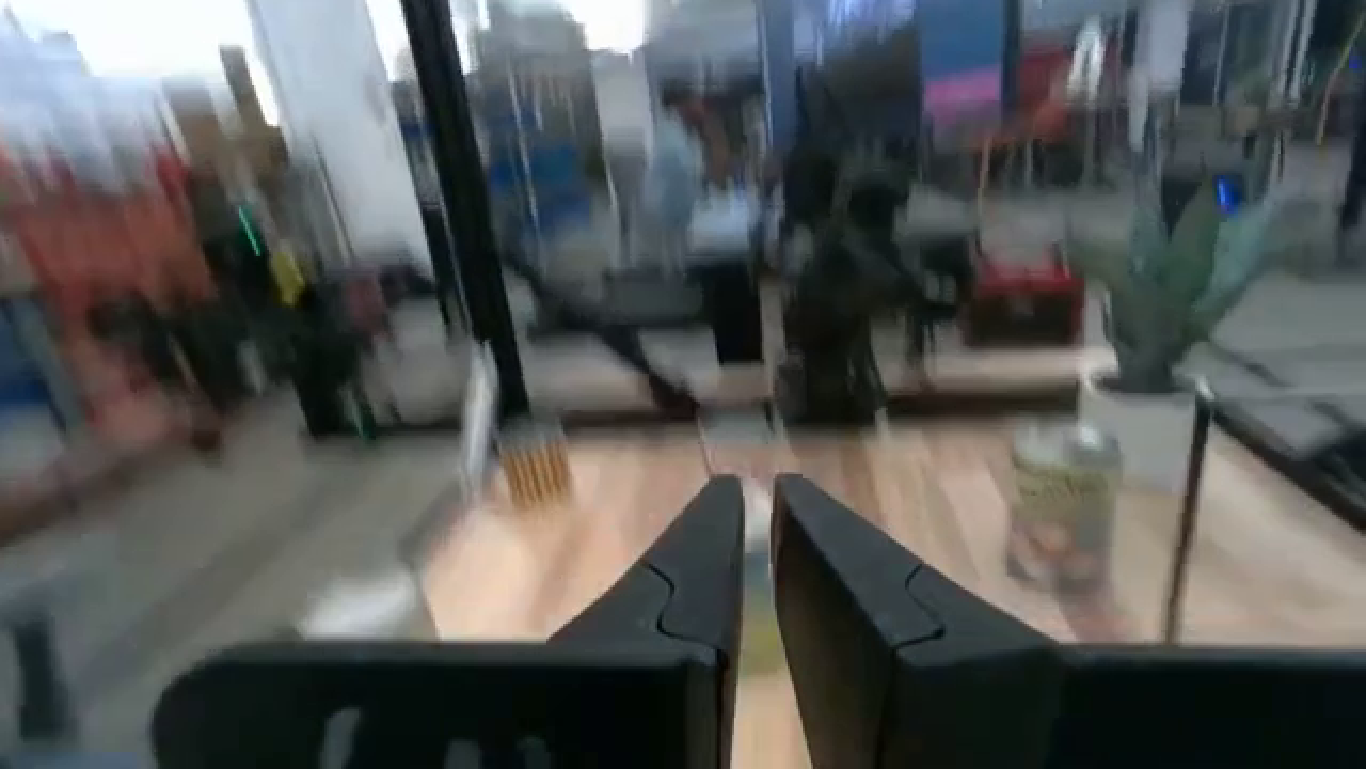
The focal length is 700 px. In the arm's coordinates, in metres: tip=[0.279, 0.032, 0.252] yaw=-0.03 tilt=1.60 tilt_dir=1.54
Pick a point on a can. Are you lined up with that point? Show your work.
Can: pixel (1070, 462)
Spot straight below the gripper: below the picture
Error right in the picture ≈ 0.216 m
Error up in the picture ≈ 0.306 m
Picture right, in the arm's axes = (cos(yaw), sin(yaw)) = (cos(-0.03), sin(-0.03)) = (1.000, -0.030)
Picture up, in the arm's axes = (-sin(yaw), cos(yaw)) = (0.030, 1.000)
Move = error right × picture right + error up × picture up = 0.216 × (1.000, -0.030) + 0.306 × (0.030, 1.000) = (0.225, 0.300) m
New position = tip + move = (0.279, 0.032) + (0.225, 0.300) = (0.504, 0.332) m
Distance to move = √(0.225² + 0.300²) = 0.375 m
Lined up (within 0.02 m)? 0.375 ≥ 0.02, so no
